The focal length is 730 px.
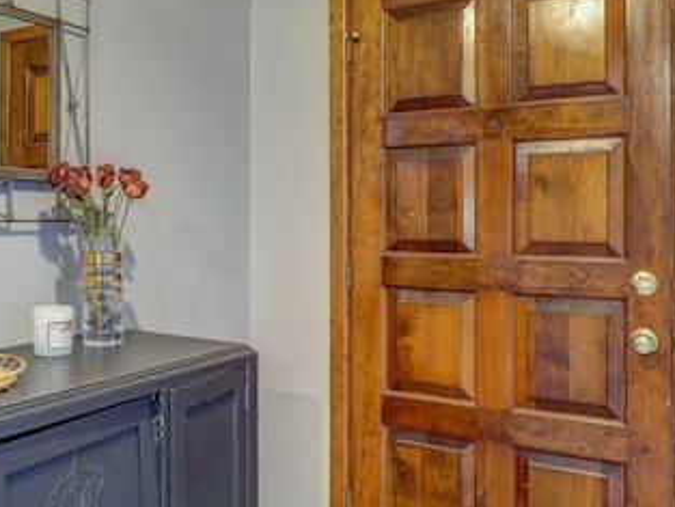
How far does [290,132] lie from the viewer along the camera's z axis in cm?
255

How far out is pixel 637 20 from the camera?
2.13 metres

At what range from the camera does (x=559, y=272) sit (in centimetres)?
223

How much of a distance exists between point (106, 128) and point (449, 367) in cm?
127

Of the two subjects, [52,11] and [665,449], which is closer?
[52,11]

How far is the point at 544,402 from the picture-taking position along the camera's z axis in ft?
7.46

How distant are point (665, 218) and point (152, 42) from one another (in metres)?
1.51

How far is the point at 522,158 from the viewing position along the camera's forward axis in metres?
2.26

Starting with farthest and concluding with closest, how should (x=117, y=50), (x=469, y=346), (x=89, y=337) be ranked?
(x=469, y=346), (x=117, y=50), (x=89, y=337)

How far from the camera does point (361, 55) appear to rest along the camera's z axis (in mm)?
2430

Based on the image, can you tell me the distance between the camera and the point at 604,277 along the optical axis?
219 centimetres

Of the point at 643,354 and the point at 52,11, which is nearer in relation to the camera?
the point at 52,11

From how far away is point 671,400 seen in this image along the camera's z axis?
2152mm

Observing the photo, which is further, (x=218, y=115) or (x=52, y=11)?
(x=218, y=115)

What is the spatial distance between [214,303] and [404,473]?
0.82m

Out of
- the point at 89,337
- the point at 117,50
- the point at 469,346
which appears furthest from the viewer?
the point at 469,346

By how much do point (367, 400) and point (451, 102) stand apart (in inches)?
39.0

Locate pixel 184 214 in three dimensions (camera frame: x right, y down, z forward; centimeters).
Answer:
(-49, -12, 226)

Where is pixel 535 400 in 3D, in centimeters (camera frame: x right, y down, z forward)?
(56, 42, 228)

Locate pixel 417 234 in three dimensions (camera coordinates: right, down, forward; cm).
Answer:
(24, -6, 239)

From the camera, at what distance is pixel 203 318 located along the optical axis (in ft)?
7.75

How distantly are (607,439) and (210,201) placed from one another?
1.35 metres

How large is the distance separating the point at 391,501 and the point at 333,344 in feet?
1.75
